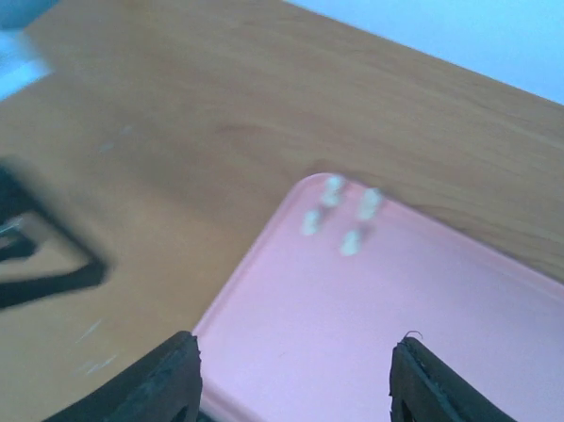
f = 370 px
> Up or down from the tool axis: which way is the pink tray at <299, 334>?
down
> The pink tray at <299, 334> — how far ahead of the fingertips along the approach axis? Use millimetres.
156
